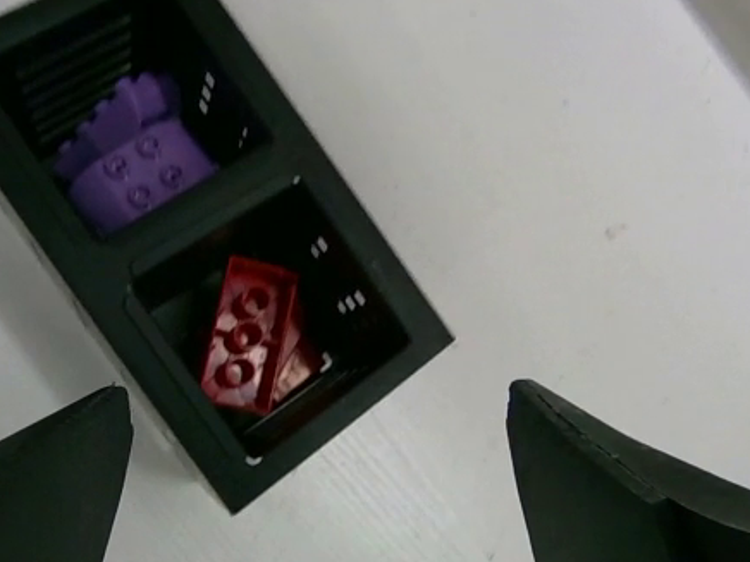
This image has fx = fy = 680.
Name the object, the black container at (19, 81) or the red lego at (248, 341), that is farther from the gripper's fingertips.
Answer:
the black container
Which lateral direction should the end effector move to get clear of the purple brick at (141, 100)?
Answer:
right
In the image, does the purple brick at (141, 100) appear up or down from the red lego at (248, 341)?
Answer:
up
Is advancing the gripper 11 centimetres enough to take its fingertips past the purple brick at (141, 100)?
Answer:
no
